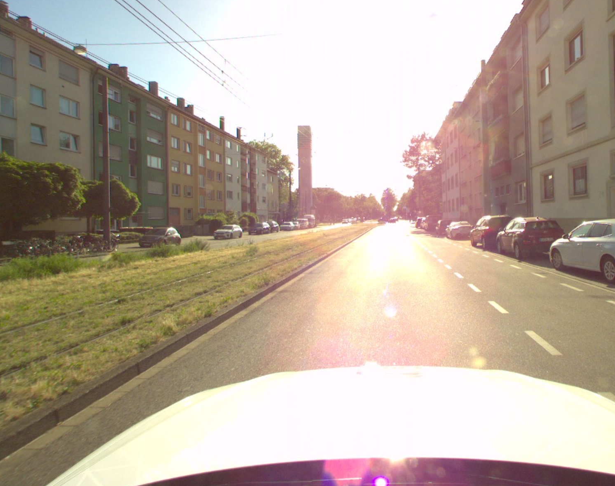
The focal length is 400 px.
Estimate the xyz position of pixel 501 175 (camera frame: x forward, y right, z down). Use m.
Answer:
(27.52, 14.50, -4.95)

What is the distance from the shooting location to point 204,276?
11.8m

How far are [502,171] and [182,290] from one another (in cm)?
2497

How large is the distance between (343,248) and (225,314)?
52.0 ft

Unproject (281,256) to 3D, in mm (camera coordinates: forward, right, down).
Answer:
(17408, -911, 515)

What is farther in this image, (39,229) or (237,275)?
(39,229)

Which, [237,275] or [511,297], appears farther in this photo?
[237,275]

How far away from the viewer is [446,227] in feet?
120

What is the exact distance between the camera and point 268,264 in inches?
557

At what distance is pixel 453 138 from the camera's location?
167ft

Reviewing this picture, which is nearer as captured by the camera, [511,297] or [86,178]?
[511,297]

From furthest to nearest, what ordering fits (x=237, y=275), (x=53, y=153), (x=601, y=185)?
(x=53, y=153) > (x=601, y=185) > (x=237, y=275)

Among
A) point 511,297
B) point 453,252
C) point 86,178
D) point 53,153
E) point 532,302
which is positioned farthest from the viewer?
point 86,178

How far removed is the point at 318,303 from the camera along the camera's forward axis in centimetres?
803

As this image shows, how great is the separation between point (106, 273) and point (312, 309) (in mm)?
8905

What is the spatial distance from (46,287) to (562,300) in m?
11.8

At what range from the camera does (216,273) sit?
40.7ft

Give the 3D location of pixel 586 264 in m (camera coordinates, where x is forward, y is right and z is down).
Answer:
(9.04, 7.04, 0.59)

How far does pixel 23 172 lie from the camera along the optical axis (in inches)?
997

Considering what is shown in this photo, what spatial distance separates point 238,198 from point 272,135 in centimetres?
4833

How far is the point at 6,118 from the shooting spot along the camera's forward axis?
104 feet

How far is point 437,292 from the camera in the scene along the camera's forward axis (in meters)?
8.52

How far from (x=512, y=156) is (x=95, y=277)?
25.1 m
